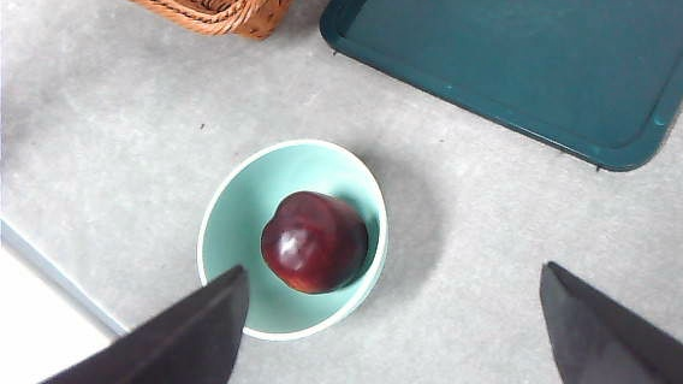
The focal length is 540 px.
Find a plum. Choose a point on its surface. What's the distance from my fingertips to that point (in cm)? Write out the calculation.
Where the fingertips would meet: at (398, 281), depth: about 12.3 cm
Plum: at (314, 241), depth: about 31.1 cm
Forward = object depth - fingertip depth = 31.1 - 12.3 = 18.8 cm
Right of the fingertips: about -4.7 cm
Down from the fingertips: about 2.2 cm
Distance = sqrt(forward^2 + right^2 + down^2) = sqrt(18.8^2 + (-4.7)^2 + 2.2^2) = 19.5 cm
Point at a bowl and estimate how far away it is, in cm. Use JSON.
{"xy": [229, 224], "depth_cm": 34.3}
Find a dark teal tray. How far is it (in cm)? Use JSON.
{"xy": [530, 21], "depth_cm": 38.9}
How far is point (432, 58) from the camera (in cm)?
40.0
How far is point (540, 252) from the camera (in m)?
0.33
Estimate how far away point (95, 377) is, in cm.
7.8
